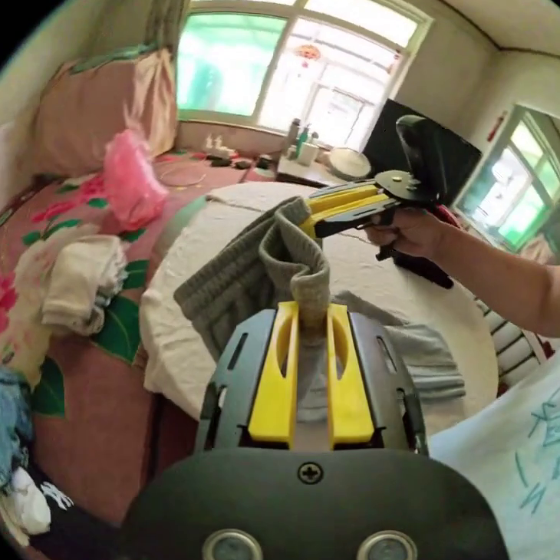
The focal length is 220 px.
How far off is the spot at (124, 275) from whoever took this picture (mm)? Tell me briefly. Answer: The spot at (124, 275) has a depth from the camera of 535 millimeters.
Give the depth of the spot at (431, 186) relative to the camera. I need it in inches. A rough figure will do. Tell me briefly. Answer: The z-distance from the camera to the spot at (431, 186) is 8 inches.
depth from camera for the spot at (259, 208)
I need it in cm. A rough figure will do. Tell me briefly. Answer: The spot at (259, 208) is at a depth of 79 centimeters.
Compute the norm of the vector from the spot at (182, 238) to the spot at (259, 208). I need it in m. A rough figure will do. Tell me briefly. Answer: The spot at (182, 238) and the spot at (259, 208) are 0.33 meters apart.
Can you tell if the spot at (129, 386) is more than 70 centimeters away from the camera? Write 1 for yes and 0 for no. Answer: 0
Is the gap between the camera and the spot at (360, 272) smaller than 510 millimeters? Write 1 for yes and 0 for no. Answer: 0
